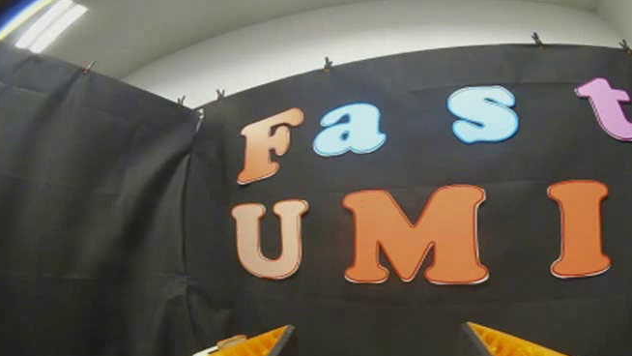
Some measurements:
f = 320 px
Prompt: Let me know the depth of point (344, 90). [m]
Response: 0.88

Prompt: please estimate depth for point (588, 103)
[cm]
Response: 54

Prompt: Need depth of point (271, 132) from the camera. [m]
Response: 0.98

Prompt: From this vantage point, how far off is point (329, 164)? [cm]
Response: 84

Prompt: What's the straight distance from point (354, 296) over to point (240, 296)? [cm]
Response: 38

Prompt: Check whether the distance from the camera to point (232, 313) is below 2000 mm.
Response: yes

